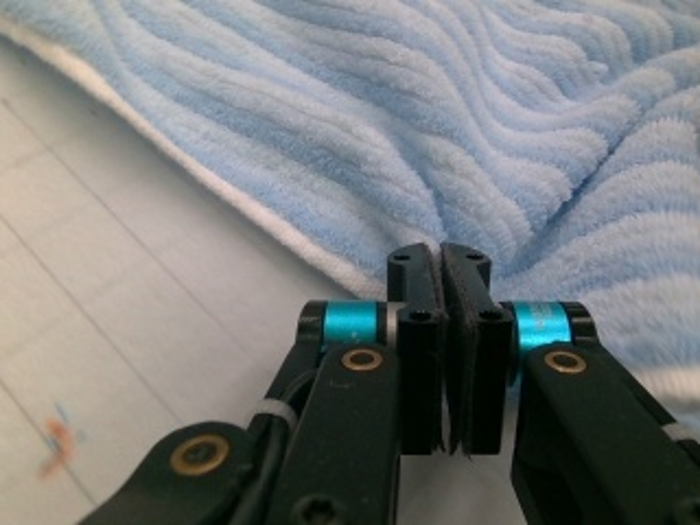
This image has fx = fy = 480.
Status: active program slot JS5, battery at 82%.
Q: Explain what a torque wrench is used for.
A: A torque wrench is used to tighten bolts or nuts to a specific torque.
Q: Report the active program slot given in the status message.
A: JS5
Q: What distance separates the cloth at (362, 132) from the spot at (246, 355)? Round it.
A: Close to 7 centimetres.
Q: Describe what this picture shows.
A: A black gripper with bright blue metallic parts is at the edge of a ribbed light-blue towel lying on a pale surface marked with grid lines.
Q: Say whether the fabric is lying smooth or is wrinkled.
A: The fabric is wrinkled, with creases running through it.
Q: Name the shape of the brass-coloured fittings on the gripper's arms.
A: Round, like rings
